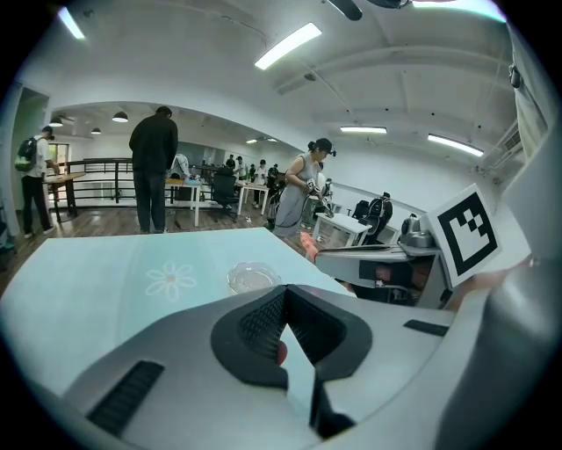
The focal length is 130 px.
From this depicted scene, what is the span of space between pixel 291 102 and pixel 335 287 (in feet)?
14.461

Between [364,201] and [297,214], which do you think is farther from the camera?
[364,201]

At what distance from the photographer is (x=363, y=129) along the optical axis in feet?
8.187

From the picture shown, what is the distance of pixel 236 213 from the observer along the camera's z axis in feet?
9.777

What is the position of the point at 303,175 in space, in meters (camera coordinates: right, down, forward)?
(0.220, -0.529, 1.395)

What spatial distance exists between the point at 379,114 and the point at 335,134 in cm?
195.3

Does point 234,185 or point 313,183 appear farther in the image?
point 234,185

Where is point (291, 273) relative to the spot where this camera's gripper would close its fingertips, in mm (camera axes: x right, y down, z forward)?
(24, 135, 366)

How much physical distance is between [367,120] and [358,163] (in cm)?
140.4

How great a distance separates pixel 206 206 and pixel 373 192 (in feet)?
15.480

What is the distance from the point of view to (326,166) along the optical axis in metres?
4.779

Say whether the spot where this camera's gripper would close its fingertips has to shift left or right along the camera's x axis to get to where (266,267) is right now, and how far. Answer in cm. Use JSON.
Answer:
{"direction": "left", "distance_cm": 6.5}

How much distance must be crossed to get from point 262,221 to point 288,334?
2.724m

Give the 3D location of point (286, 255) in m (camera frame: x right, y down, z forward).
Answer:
(0.015, 0.144, 0.587)

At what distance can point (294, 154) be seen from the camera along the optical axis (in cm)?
465.3

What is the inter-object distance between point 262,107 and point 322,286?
3.812 m

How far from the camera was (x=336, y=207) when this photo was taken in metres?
4.582

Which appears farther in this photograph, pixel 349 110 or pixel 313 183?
pixel 349 110

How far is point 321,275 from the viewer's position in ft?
1.644

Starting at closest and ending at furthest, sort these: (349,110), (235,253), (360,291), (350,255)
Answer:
(350,255) < (360,291) < (235,253) < (349,110)

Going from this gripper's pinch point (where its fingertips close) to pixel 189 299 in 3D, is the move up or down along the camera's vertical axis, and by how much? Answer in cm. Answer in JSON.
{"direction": "down", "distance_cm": 13.7}

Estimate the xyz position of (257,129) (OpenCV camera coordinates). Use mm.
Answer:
(-623, -2290, 2807)

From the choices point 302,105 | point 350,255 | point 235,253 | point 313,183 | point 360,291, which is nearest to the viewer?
point 350,255

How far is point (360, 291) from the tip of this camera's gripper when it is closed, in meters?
0.104

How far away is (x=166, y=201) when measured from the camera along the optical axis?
91.69 inches

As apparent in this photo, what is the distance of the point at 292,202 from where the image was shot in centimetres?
145.4

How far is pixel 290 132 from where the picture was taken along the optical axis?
336.0 cm
